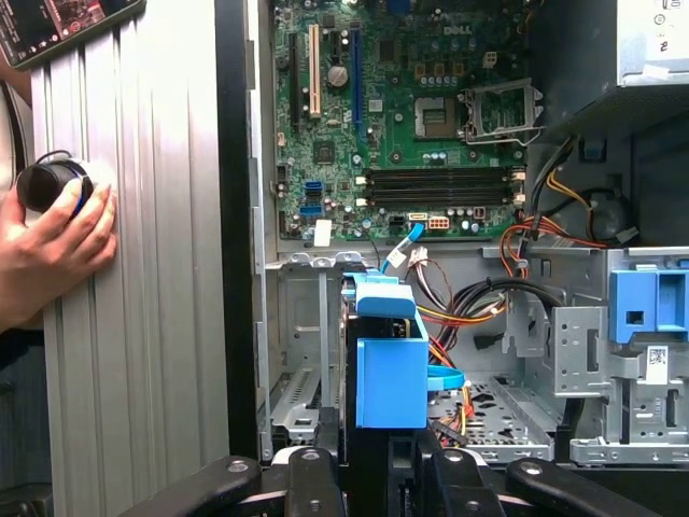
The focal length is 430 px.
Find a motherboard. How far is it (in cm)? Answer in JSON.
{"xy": [407, 113], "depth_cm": 41.6}
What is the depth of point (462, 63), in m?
0.409
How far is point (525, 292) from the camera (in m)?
0.375
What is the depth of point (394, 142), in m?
0.418
